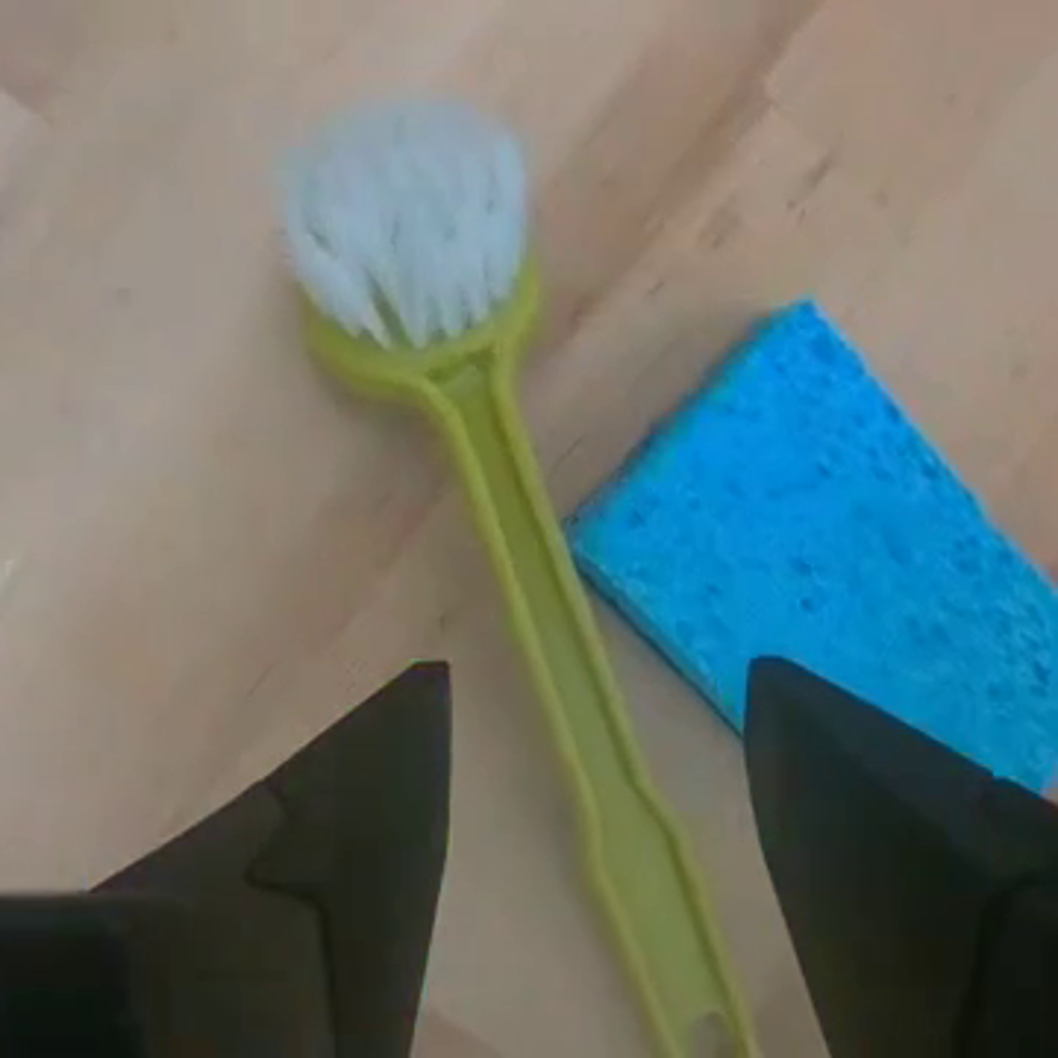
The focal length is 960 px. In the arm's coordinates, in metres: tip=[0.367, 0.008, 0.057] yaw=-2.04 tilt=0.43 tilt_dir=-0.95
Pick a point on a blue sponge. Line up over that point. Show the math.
Blue sponge: pixel (847, 630)
Spot straight below the gripper: (518, 654)
Gap right in the image ≈ 0.063 m
Gap up in the image ≈ 0.003 m
Image right, in the arm's axes = (cos(yaw), sin(yaw)) = (cos(-2.04), sin(-2.04)) = (-0.452, -0.892)
Image up, in the arm's axes = (-sin(yaw), cos(yaw)) = (0.892, -0.452)
Move = gap right * image right + gap up * image up = 0.063 * (-0.452, -0.892) + 0.003 * (0.892, -0.452) = (-0.026, -0.058) m
New position = tip + move = (0.367, 0.008) + (-0.026, -0.058) = (0.341, -0.050) m
Length of the move = sqrt((-0.026)^2 + (-0.058)^2) = 0.064 m
Lined up already (within 0.02 m)? 0.064 >= 0.02, so no
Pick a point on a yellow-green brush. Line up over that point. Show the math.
Yellow-green brush: pixel (480, 501)
Spot straight below the gripper: (518, 654)
Gap right in the image ≈ -0.008 m
Gap up in the image ≈ 0.024 m
Image right, in the arm's axes = (cos(yaw), sin(yaw)) = (cos(-2.04), sin(-2.04)) = (-0.452, -0.892)
Image up, in the arm's axes = (-sin(yaw), cos(yaw)) = (0.892, -0.452)
Move = gap right * image right + gap up * image up = -0.008 * (-0.452, -0.892) + 0.024 * (0.892, -0.452) = (0.025, -0.004) m
New position = tip + move = (0.367, 0.008) + (0.025, -0.004) = (0.392, 0.004) m
Length of the move = sqrt(0.025^2 + (-0.004)^2) = 0.025 m
Lined up already (within 0.02 m)? 0.025 >= 0.02, so no
